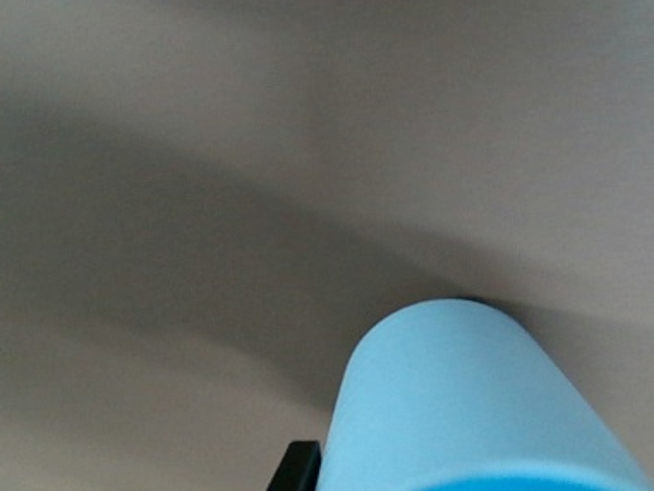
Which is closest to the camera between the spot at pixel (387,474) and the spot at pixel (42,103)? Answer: spot at pixel (387,474)
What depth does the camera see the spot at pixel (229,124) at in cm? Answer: 17.0
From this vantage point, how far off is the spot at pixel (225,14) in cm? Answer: 15.7
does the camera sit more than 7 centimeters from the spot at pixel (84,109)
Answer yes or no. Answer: Yes
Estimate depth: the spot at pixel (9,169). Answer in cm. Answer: 19.1
